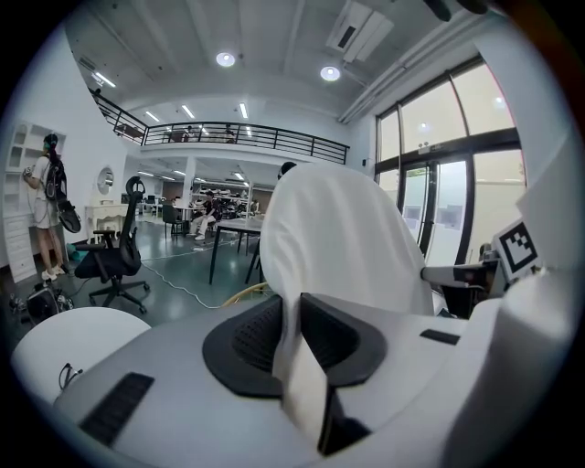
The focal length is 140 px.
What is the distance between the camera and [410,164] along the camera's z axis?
7.628 feet

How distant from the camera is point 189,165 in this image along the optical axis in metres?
3.35

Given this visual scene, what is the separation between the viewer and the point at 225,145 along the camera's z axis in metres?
3.38

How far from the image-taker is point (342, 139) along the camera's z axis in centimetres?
425.5

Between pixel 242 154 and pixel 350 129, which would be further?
pixel 350 129

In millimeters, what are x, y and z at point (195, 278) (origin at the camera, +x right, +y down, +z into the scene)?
(-1173, 589, 1449)

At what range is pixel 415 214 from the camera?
89.85 inches

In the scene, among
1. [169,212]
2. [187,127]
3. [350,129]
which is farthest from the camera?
[350,129]

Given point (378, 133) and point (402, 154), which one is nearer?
point (402, 154)

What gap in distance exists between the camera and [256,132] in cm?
376.9

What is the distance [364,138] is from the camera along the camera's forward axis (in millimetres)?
3485

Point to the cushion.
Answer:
[338, 239]

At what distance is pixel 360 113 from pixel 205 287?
19.854 feet

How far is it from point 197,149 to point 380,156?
5.35 m

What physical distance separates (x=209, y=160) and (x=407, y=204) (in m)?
5.78

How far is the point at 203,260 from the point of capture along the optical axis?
1976 millimetres

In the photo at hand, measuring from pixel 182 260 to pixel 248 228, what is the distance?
4.529ft

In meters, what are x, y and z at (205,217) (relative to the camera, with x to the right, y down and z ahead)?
(-2.140, -0.338, 3.131)
